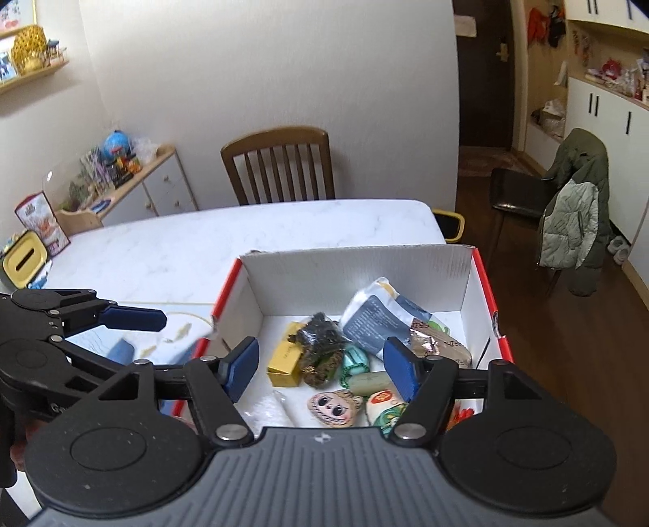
Input: For this image, determine the depth of the spot at pixel 408,91.
Output: 1.011 metres.
Input: From the camera's point of view, how much farther is the dark chair at 522,192 than the white cardboard box at 357,268?
Output: 0.769 metres.
Input: What's the camera depth reading for the pale marble-look table at 227,239?
Output: 0.590 metres.
Input: Camera distance of the spot at pixel 183,255?
Output: 0.578 metres.
Input: Is the spot at pixel 558,343 more distant from the camera than 2 metres? Return a boolean.
Output: False
Input: What's the depth of the spot at pixel 243,132 in this frame?
Output: 1.185 metres.
Input: How far is the spot at pixel 495,373 from me, looking through this camera?
Output: 0.077 metres.
